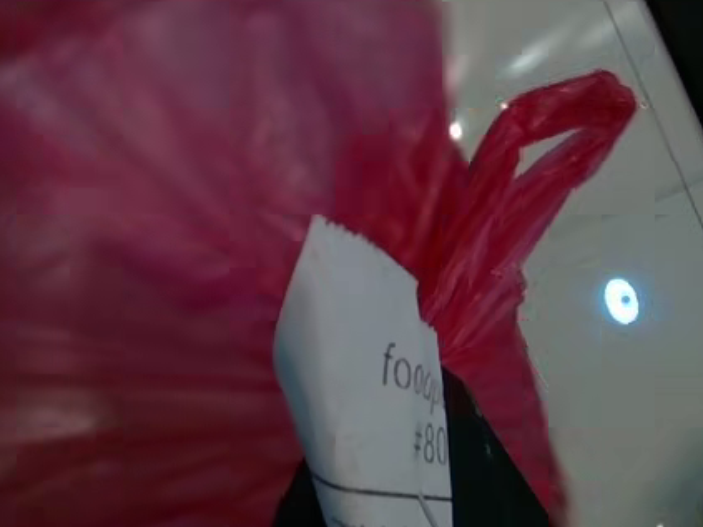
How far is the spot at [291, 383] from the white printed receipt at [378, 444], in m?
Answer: 0.011 m
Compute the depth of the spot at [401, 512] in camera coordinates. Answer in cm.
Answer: 6.8 cm
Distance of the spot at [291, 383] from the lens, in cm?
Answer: 6.9 cm
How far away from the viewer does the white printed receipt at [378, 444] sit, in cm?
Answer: 7.0 cm
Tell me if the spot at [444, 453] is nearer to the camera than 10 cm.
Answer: yes
